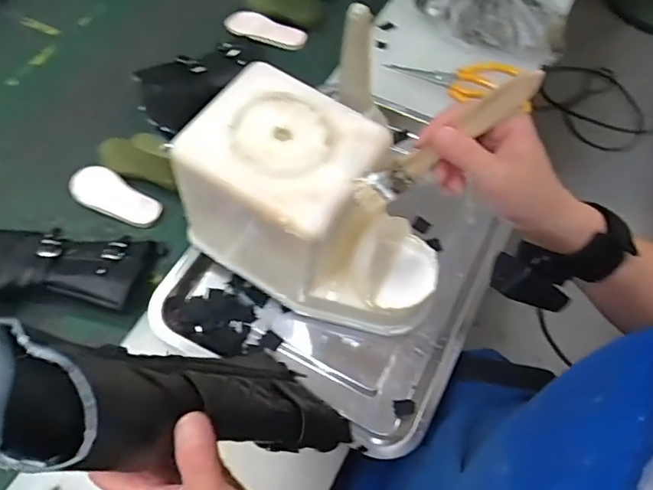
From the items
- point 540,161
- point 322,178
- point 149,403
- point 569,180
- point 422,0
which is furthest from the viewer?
point 569,180

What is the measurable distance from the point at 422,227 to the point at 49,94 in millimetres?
559

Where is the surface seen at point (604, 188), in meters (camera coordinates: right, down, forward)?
(0.970, -0.196, 1.809)

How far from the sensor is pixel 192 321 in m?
0.523

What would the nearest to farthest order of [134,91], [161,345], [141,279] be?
[161,345] → [141,279] → [134,91]

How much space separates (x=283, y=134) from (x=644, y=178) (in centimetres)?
177.5

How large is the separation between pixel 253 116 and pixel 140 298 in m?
0.264

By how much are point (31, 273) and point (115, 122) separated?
22.9 centimetres

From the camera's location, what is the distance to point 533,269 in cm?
39.0

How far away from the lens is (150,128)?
2.181 feet

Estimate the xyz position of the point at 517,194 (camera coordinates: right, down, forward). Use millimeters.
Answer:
(129, -34, 349)

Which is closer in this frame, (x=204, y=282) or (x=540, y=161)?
(x=540, y=161)

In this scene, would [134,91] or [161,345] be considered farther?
[134,91]

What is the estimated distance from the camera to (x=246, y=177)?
407 mm

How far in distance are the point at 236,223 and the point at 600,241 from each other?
29.1cm

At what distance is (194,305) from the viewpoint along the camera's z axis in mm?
533

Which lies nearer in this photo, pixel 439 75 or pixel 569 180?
pixel 439 75

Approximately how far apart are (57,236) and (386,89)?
0.456m

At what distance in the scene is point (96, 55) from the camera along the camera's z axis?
750mm

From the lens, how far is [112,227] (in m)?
0.636

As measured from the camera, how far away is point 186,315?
525 mm

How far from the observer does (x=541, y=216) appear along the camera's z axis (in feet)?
1.166

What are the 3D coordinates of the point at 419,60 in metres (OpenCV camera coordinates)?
(0.134, -0.265, 0.741)
